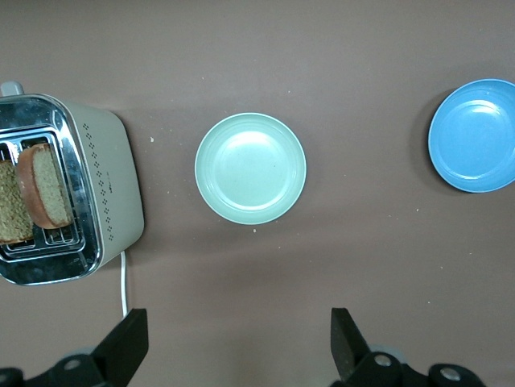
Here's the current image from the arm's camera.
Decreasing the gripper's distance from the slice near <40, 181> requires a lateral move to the left.
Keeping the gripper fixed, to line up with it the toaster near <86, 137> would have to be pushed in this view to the right.
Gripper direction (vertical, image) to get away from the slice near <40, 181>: down.
